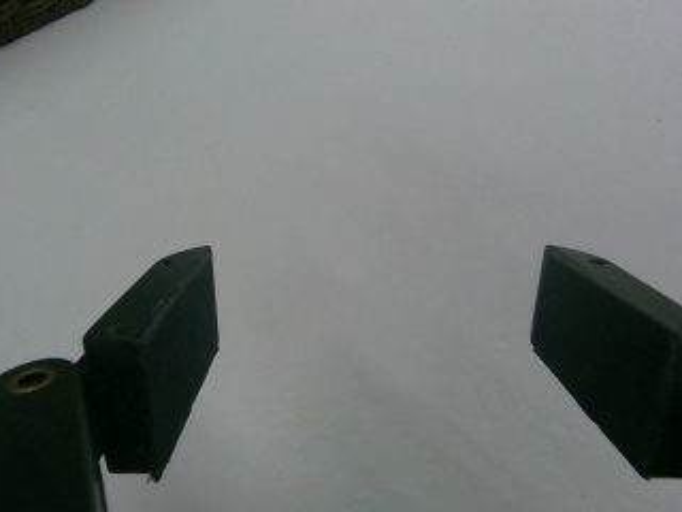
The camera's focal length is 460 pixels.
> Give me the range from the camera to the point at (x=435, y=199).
20.8 centimeters
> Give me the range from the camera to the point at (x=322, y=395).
16.7 centimeters
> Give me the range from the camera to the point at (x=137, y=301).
7.5 centimeters
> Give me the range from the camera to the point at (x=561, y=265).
9.1 centimeters
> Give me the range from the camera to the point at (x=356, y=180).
21.7 centimeters
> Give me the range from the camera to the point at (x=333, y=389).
16.8 centimeters
